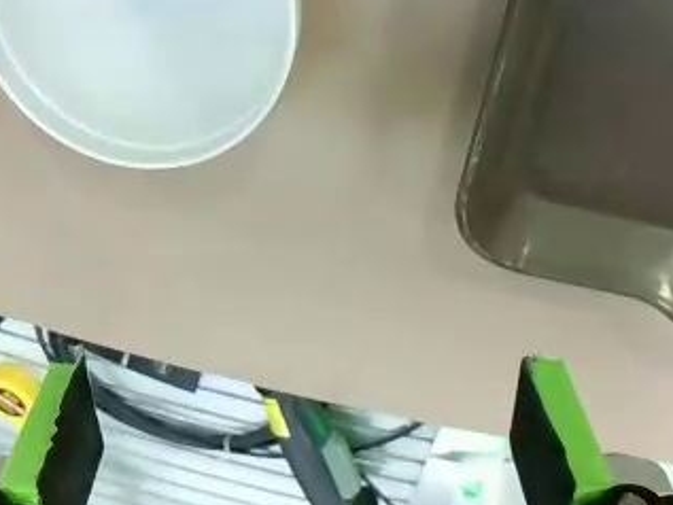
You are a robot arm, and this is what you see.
what is distance between pixel [529, 329] and pixel [574, 185]
Use cm.
7.7 cm
Quick one: depth of pixel [574, 185] in cm?
29.0 cm
From where this photo was taken, how far away is pixel [640, 151] in cm?
27.6 cm
Is it the case that pixel [213, 270] lies farther from the camera than pixel [644, 155]?
yes
